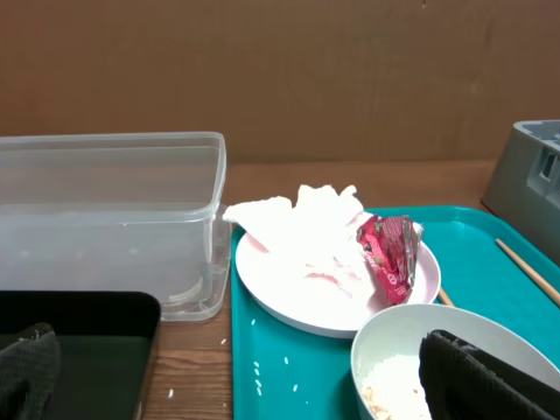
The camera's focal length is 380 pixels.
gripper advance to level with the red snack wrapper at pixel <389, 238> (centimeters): 25.1
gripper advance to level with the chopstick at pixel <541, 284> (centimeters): 20.8
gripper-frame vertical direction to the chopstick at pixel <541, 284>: down
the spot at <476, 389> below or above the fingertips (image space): below
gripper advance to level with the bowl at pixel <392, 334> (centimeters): 13.2
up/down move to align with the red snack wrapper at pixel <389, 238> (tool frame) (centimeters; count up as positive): -11.5
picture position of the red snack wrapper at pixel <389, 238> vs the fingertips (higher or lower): higher
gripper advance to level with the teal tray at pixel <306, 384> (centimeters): 11.5
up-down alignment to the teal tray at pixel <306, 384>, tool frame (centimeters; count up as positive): -15.5
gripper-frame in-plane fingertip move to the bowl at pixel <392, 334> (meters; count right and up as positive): [0.108, -0.124]
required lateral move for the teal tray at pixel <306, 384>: right
